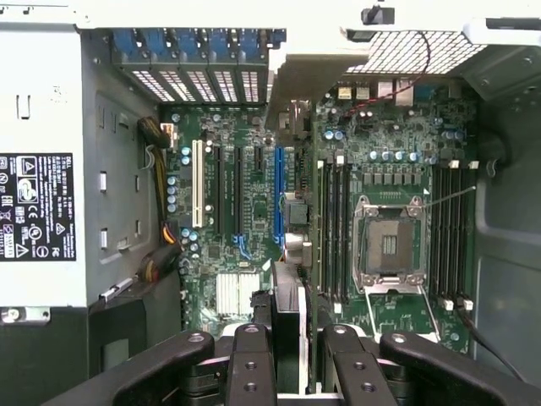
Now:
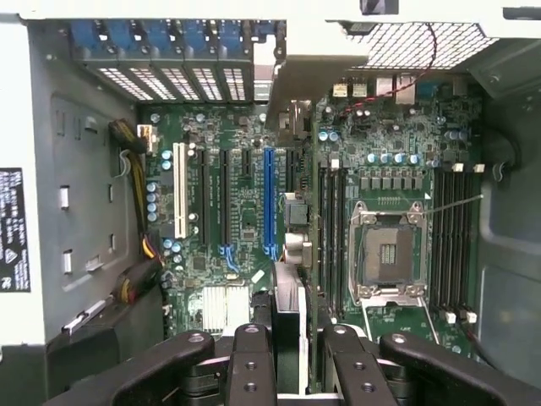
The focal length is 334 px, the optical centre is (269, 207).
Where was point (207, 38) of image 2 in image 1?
[228, 45]
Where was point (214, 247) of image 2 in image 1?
[228, 236]
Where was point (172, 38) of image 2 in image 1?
[198, 45]
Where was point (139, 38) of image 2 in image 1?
[169, 45]
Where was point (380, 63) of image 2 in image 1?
[381, 68]
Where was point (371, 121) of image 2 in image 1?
[373, 121]
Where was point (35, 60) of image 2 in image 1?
[85, 63]
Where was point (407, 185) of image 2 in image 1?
[406, 181]
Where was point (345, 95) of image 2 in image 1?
[349, 97]
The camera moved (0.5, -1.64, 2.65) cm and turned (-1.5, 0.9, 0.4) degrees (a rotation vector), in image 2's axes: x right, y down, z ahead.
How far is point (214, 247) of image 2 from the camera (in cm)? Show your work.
In image 1: (228, 236)
Lens distortion: small
With the camera's turn undone = (228, 236) rotated by (1.5, -0.9, -0.4) degrees = (223, 228)
Disparity in y = 228 - 247 = -19 px
Pixels from centre = 228 - 207 = 21 px
Depth = (focal length × move down - pixels from centre × move ahead) / disparity = (334 × (-1.64) - 21 × 2.65) / (-19) = (-547.76 - 55.65) / (-19) = -603.41 / (-19) = 31.8 cm
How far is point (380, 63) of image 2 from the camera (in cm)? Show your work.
In image 1: (381, 68)
Lens distortion: small
With the camera's turn undone = (381, 68) rotated by (1.5, -0.9, -0.4) degrees = (375, 58)
Disparity in x = 375 - 380 = -5 px, too small to triangulate
Depth ≈ 26.3 cm
